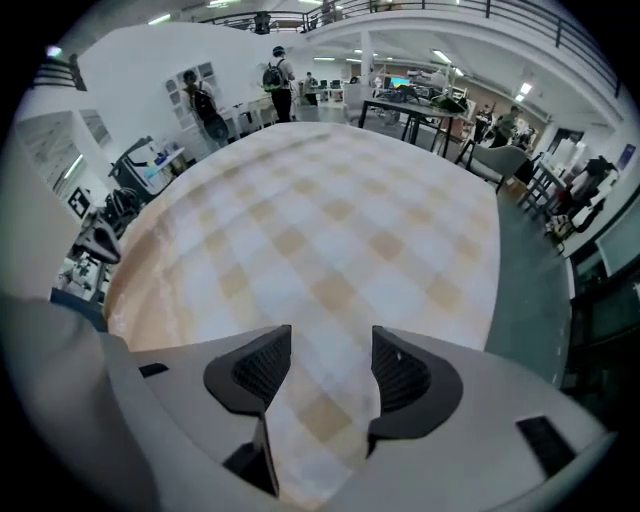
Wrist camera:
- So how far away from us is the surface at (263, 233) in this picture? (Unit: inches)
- roughly 7 inches
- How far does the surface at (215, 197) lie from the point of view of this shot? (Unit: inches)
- roughly 9 inches
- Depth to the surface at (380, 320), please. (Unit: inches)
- roughly 5 inches
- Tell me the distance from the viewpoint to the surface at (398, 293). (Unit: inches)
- roughly 5 inches
